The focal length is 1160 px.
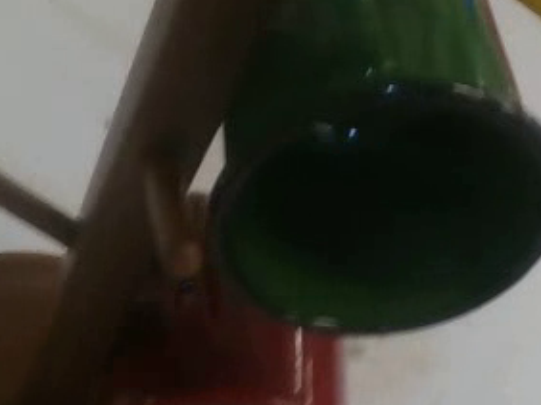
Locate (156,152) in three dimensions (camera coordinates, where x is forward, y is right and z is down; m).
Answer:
(0.304, -0.030, -0.013)

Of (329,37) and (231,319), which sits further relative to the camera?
(231,319)

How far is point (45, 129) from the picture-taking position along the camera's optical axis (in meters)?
0.558

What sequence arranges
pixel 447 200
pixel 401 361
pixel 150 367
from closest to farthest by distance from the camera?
pixel 447 200 → pixel 150 367 → pixel 401 361

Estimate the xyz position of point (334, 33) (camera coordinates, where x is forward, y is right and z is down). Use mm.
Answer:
(265, 15, -38)

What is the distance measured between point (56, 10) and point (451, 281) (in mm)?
354

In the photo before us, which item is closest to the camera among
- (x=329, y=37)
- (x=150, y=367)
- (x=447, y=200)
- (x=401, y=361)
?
(x=329, y=37)

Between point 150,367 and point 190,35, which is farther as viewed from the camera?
point 150,367

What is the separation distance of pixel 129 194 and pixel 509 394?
0.305m

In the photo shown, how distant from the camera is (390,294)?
1.024ft

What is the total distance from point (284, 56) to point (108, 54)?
342 mm

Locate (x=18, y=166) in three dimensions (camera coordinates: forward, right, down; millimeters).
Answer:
(540, -116, -16)

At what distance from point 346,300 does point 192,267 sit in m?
0.069

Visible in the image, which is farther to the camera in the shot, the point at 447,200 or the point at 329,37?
the point at 447,200

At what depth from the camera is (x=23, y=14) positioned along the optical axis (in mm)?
595

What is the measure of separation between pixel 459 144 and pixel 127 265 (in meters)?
0.102

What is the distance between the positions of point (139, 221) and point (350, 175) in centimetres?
6.4

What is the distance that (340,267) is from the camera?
318mm

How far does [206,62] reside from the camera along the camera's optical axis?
0.281 meters

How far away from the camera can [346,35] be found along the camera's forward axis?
0.866 feet

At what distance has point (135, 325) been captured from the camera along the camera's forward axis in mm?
374

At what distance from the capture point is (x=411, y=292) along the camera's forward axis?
0.312 meters

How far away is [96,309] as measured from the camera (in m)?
0.358
